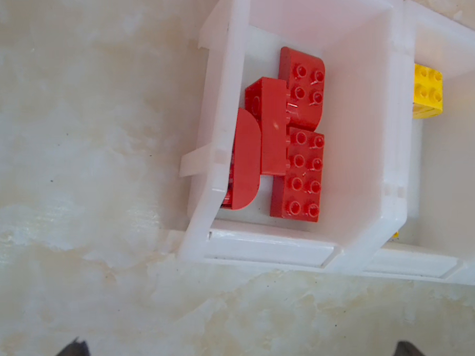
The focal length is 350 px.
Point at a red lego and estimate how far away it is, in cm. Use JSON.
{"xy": [302, 68], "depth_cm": 27.1}
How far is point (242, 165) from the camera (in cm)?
23.3
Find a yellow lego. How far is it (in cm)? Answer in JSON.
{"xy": [428, 88], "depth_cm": 29.7}
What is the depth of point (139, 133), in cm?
24.3
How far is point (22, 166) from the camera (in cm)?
21.5
